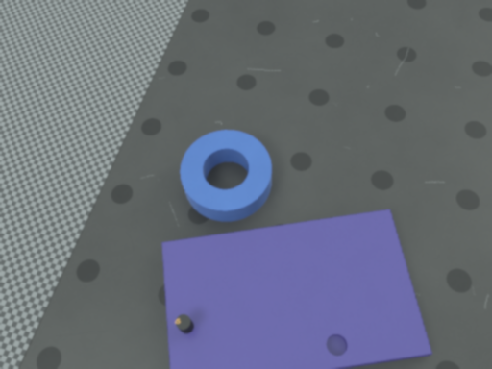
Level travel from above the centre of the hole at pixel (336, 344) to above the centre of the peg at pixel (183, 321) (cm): 9.1
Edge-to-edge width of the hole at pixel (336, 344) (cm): 1.2
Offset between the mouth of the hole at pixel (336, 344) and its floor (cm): 0.6
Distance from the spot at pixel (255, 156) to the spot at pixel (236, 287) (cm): 9.1
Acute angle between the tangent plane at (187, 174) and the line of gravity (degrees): 90
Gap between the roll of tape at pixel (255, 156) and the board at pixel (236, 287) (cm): 1.1
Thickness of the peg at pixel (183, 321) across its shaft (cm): 0.9
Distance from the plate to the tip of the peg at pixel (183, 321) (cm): 1.5
